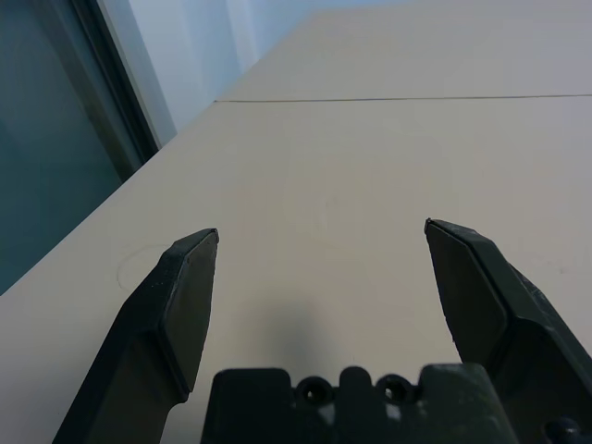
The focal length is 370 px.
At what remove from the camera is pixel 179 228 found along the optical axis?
295 mm

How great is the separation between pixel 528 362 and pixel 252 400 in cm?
5.9

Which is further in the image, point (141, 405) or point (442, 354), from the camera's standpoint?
point (442, 354)

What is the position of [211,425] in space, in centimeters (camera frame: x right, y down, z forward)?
(-1.4, 3.2, 5.7)

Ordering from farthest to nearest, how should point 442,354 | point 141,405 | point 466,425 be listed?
point 442,354
point 141,405
point 466,425

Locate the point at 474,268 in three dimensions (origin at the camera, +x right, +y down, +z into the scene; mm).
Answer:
(46, 12, 94)

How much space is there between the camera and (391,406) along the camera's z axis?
0.058m

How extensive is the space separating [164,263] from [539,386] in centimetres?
9.1

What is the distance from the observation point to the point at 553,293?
207 millimetres

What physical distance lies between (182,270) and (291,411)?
50 mm

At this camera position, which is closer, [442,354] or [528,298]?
[528,298]

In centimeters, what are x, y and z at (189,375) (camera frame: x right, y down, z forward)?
(-2.7, 3.8, 9.0)

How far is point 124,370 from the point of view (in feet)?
0.235

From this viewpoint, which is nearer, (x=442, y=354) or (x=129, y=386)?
(x=129, y=386)

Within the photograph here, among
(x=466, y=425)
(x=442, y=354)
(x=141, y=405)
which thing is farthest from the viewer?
(x=442, y=354)

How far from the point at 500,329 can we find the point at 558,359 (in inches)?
0.48

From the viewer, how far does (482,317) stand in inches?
3.50

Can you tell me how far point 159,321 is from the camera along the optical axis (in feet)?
0.259

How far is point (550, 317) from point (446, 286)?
36 millimetres

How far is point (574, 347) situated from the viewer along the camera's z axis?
0.070m

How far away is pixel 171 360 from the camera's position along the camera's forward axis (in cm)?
8.3

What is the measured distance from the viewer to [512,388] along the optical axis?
81 mm

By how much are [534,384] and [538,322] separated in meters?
0.013
